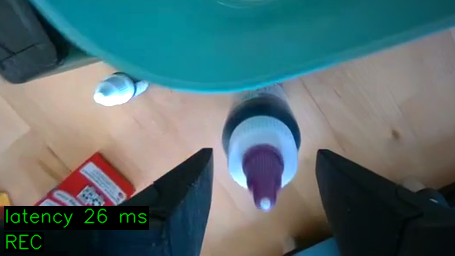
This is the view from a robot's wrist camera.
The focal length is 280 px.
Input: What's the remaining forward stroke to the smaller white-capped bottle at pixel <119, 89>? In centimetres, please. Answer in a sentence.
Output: Along the gripper's pointing direction, the smaller white-capped bottle at pixel <119, 89> lies ahead of the fingertips by 6.1 cm.
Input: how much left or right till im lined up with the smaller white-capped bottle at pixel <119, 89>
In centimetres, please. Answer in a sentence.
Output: The off-center distance of the smaller white-capped bottle at pixel <119, 89> from the gripper centerline is 8.0 cm left.
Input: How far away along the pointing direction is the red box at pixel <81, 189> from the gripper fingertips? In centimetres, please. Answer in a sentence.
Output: To be level with the red box at pixel <81, 189>, the gripper must still advance 5.3 cm.
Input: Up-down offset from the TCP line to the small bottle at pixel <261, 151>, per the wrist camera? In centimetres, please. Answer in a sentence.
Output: For the arm to point straight at the small bottle at pixel <261, 151>, its up/down shift in the gripper's own frame is 0.9 cm up.
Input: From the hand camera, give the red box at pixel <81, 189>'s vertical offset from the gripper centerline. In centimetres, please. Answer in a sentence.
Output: For the arm to point straight at the red box at pixel <81, 189>, its up/down shift in the gripper's own frame is 5.1 cm down.
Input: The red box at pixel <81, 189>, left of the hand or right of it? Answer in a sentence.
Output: Horizontally, the red box at pixel <81, 189> is offset from the gripper to the left.
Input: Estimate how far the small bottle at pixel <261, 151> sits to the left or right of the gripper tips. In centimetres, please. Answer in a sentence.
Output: Measured left/right from the fingertips, the small bottle at pixel <261, 151> sits 0.4 cm left.
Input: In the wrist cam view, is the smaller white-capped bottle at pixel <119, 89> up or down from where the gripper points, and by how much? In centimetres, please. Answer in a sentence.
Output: In the wrist view, the vertical jog that puts the tool tip in line with the smaller white-capped bottle at pixel <119, 89> is 1.2 cm up.
